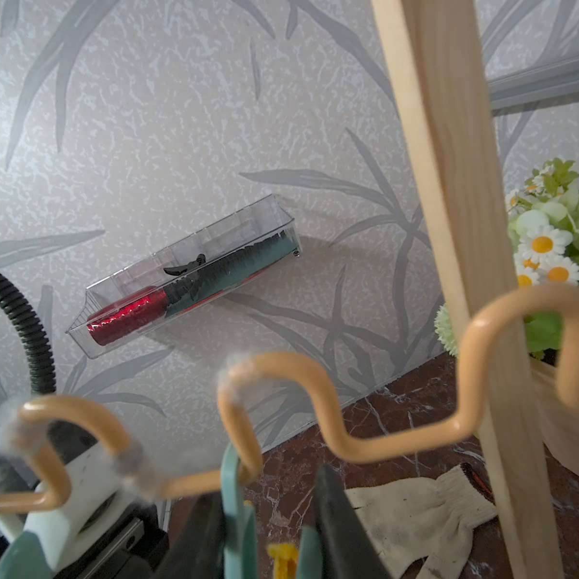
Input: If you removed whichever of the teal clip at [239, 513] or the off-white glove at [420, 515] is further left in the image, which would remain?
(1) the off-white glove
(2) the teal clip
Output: 1
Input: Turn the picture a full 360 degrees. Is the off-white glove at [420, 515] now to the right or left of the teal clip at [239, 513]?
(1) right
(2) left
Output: 1
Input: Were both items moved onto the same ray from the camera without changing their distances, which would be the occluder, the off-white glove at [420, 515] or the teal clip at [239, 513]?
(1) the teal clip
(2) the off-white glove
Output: 1
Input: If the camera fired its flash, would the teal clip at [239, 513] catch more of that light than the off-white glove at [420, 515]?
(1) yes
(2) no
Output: 1
